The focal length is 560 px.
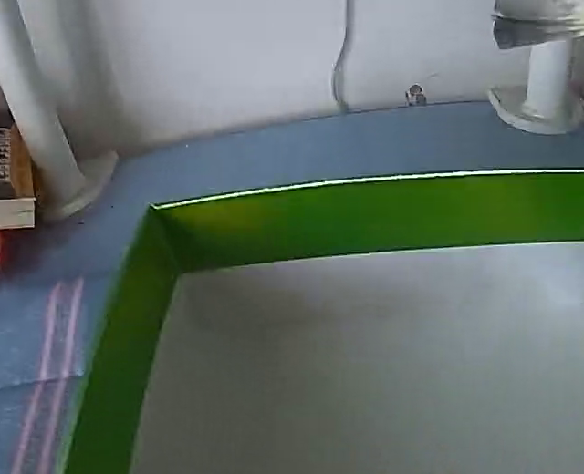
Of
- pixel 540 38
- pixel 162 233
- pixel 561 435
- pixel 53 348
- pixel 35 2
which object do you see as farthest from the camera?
pixel 35 2

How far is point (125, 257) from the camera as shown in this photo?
0.19 meters

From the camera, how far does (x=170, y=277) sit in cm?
21.6

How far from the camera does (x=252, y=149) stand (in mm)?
399

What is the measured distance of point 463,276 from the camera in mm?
213

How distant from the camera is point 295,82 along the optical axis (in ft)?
1.38

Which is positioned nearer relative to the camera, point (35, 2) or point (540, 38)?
point (540, 38)

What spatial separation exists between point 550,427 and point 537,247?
0.230ft

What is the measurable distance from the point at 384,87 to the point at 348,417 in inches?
11.52

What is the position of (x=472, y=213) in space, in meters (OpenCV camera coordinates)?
(0.065, -0.009, 0.197)

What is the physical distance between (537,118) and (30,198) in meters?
0.33

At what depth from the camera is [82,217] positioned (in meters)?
0.37

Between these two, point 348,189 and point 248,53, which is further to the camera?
point 248,53

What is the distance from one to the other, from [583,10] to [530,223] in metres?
0.09

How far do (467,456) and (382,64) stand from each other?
0.31 m

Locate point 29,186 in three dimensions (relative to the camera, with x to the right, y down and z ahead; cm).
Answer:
(-17.3, -4.0, 33.9)

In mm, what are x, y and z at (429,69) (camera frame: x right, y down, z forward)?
(98, -131, 412)

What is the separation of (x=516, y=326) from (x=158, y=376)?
0.14m

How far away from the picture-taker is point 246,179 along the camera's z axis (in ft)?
1.22

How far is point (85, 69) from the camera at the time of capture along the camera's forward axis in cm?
40.4

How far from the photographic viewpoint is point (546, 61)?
32.7cm

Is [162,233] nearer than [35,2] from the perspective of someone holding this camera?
Yes

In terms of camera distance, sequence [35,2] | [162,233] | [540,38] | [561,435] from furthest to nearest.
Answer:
1. [35,2]
2. [162,233]
3. [561,435]
4. [540,38]
